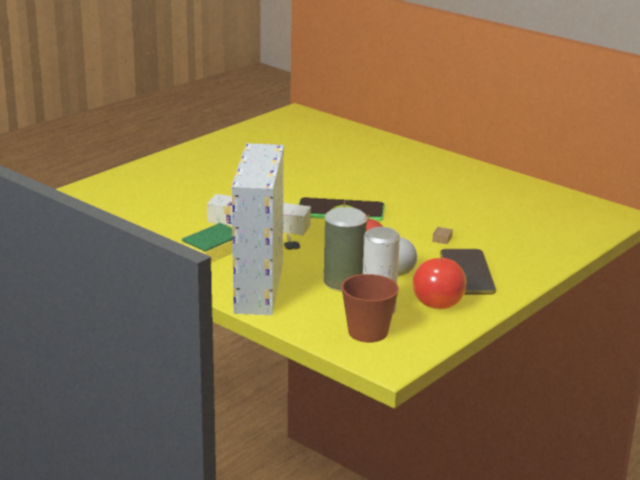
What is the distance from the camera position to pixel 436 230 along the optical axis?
2098 millimetres

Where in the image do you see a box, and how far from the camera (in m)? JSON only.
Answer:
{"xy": [257, 229], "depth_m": 1.785}

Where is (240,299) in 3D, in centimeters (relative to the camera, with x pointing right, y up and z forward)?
(-12.1, -9.1, 183.8)

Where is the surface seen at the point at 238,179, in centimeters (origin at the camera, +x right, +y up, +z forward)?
(-12.0, 8.9, 178.1)

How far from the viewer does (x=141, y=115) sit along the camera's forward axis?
5.288 meters

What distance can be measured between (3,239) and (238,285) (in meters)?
0.437

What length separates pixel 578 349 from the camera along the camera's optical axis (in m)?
2.426

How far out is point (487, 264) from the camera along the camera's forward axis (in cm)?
200.2

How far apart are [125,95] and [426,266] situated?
12.559ft

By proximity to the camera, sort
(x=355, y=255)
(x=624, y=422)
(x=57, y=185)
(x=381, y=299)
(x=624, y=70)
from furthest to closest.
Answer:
1. (x=57, y=185)
2. (x=624, y=422)
3. (x=624, y=70)
4. (x=355, y=255)
5. (x=381, y=299)

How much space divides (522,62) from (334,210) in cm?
60.5

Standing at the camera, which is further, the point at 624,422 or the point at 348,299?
the point at 624,422

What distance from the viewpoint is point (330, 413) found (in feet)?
9.815

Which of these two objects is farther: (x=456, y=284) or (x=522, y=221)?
(x=522, y=221)

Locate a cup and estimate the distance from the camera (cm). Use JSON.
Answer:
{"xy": [369, 306], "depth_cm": 174.1}

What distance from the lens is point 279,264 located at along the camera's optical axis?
193.3 cm

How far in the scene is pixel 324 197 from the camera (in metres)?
2.256

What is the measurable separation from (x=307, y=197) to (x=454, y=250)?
328 mm

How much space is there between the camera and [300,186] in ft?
7.546
